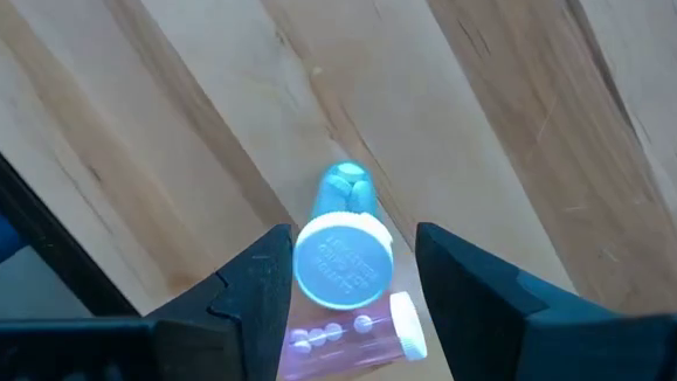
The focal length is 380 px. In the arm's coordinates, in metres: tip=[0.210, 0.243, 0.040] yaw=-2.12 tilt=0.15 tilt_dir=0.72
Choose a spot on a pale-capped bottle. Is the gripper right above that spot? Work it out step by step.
Pale-capped bottle: at (344, 263)
Going straight down, the gripper lands at: (361, 236)
Error right in the picture ≈ -0.004 m
Error up in the picture ≈ -0.003 m
Picture right, in the arm's axes = (cos(yaw), sin(yaw)) = (cos(-2.12), sin(-2.12)) = (-0.522, -0.853)
Picture up, in the arm's axes = (-sin(yaw), cos(yaw)) = (0.853, -0.522)
Move = error right × picture right + error up × picture up = -0.004 × (-0.522, -0.853) + (-0.003) × (0.853, -0.522) = (0.000, 0.005) m
Target = tip + move = (0.210, 0.243) + (0.000, 0.005) = (0.210, 0.248) m
Distance to move = √(0.000² + 0.005²) = 0.005 m
Lined up (within 0.02 m)? 0.005 < 0.02, so yes
